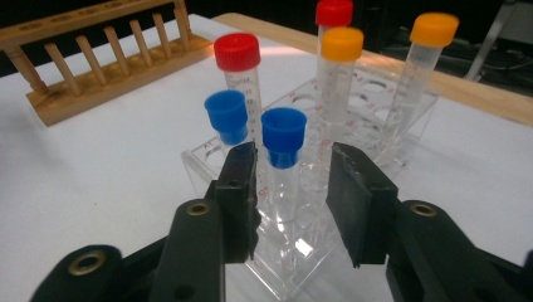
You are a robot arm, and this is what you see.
If a background remover erased everything farther away than the nearer of the red-capped tube @ [239, 53] and the blue-capped tube @ [283, 142], would the red-capped tube @ [239, 53] survive?
no

With depth measured from the camera, does `depth(the red-capped tube @ [239, 53]) > depth(the blue-capped tube @ [283, 142])` hold?
yes

